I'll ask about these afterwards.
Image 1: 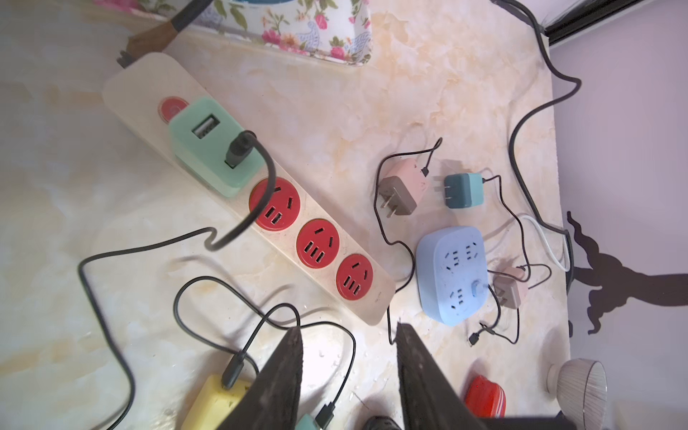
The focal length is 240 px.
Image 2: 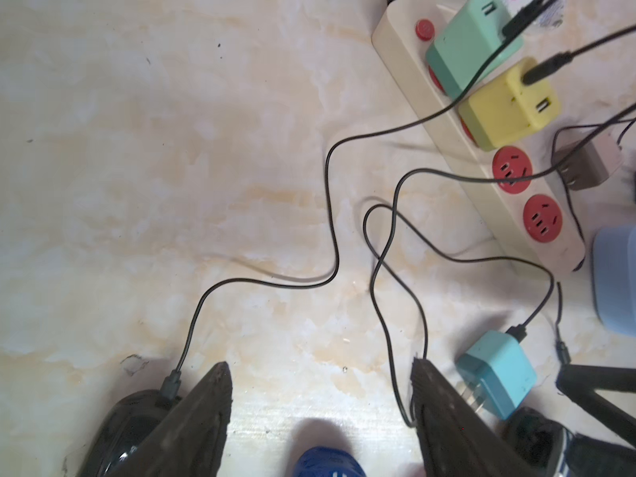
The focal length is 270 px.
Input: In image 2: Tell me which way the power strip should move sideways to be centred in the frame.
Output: left
